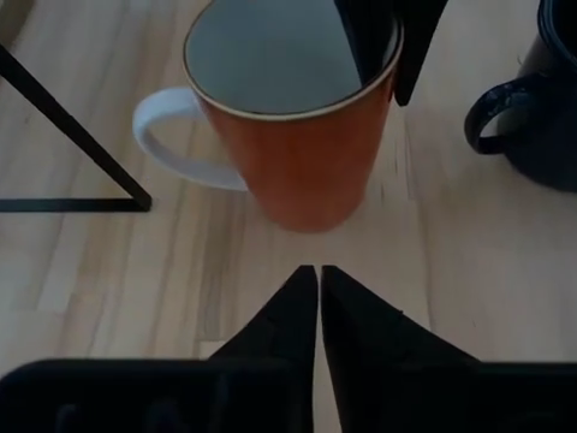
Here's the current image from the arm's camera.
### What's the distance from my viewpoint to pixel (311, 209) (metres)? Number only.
0.213

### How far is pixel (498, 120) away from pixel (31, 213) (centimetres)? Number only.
33.8

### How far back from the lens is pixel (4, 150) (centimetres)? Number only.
32.8

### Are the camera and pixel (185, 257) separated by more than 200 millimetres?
yes

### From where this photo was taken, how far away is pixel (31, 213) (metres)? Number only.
0.295

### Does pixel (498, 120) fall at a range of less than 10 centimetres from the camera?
no

